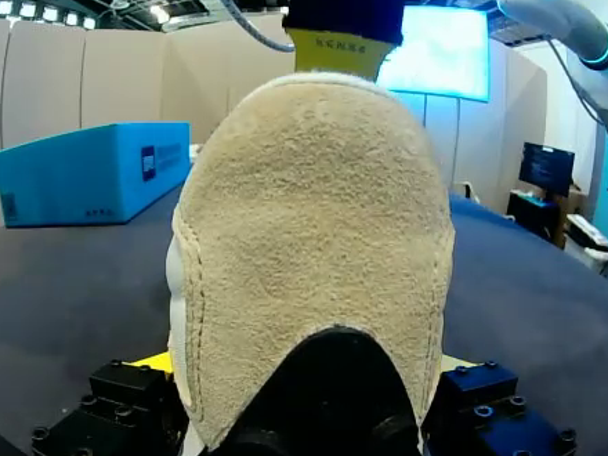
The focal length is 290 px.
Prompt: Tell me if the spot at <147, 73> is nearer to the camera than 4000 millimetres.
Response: yes

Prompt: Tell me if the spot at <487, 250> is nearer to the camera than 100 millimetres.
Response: no

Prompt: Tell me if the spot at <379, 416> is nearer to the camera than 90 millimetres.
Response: yes

